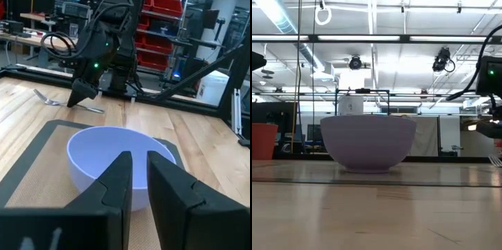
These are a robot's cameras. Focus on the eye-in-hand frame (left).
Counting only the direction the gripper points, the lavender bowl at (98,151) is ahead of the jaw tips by 237 millimetres.
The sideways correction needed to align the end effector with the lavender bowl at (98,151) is 46 millimetres left.
